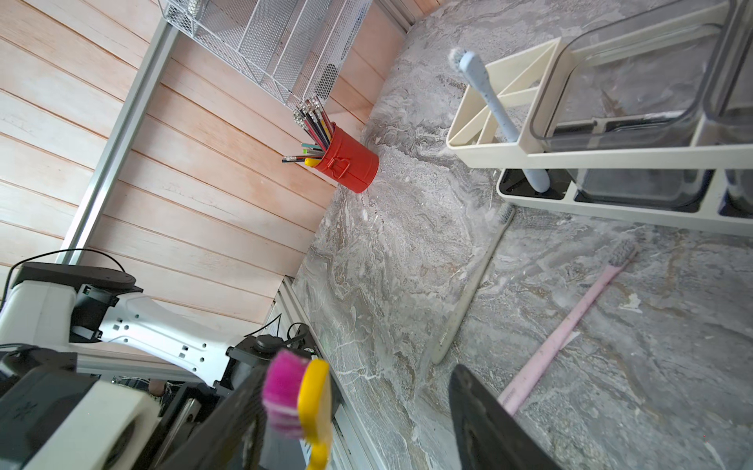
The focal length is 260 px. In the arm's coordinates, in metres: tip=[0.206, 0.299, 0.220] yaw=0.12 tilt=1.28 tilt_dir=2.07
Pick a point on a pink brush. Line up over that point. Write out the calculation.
Pink brush: at (516, 392)
Spot straight below the gripper: (573, 413)
Offset right in the image ≈ -0.035 m
Offset up in the image ≈ 0.015 m
Image right, in the arm's axes = (cos(yaw), sin(yaw)) = (cos(0.12), sin(0.12)) = (0.993, 0.120)
Image up, in the arm's axes = (-sin(yaw), cos(yaw)) = (-0.120, 0.993)
Move = offset right · image right + offset up · image up = -0.035 · (0.993, 0.120) + 0.015 · (-0.120, 0.993) = (-0.037, 0.011) m
Goal = tip + move = (0.206, 0.299) + (-0.037, 0.011) = (0.169, 0.310) m
Distance to move = √((-0.037)² + 0.011²) = 0.039 m
Already lined up (within 0.02 m)? 0.039 ≥ 0.02, so no
